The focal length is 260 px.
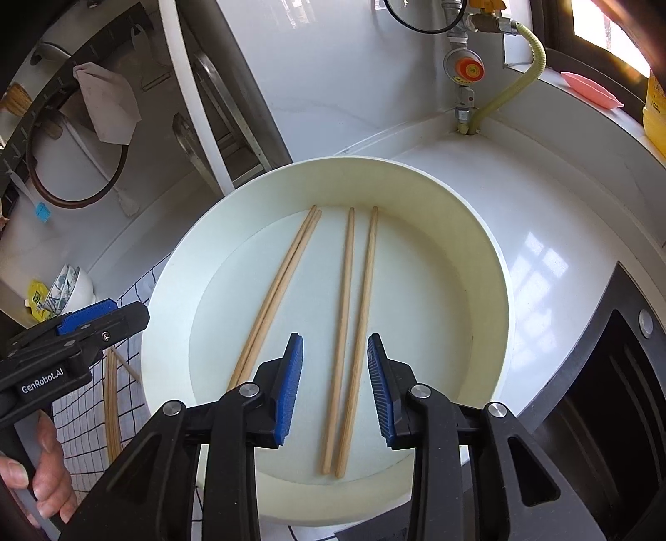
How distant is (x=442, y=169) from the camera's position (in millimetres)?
295

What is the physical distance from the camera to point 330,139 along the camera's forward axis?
278 mm

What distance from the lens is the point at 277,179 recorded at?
24.4 centimetres

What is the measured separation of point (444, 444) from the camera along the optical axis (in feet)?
0.174

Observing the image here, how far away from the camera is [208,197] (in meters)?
0.417

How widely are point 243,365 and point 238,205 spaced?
161mm

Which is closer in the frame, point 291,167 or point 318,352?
point 318,352

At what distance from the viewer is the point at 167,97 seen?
0.287 meters

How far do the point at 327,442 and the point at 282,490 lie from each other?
4.9 cm

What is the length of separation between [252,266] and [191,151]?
155 mm

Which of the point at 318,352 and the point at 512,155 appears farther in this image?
the point at 512,155

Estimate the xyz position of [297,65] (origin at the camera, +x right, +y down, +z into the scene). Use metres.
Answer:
(-0.038, -0.227, 0.191)

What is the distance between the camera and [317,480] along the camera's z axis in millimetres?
141

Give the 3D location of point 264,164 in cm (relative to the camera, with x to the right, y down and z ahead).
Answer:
(-9.0, -15.3, 29.3)

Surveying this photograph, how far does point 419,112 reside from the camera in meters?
0.303

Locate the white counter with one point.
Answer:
(554, 233)

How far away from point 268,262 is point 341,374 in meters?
0.136

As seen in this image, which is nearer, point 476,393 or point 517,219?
point 476,393
